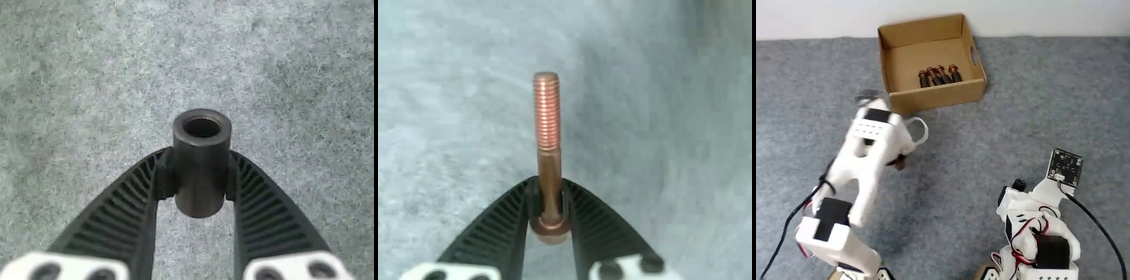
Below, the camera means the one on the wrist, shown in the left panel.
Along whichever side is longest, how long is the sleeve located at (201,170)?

roughly 4.2 centimeters

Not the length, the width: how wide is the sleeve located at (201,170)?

roughly 2.0 centimeters

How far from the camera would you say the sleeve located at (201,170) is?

roughly 11.4 centimeters

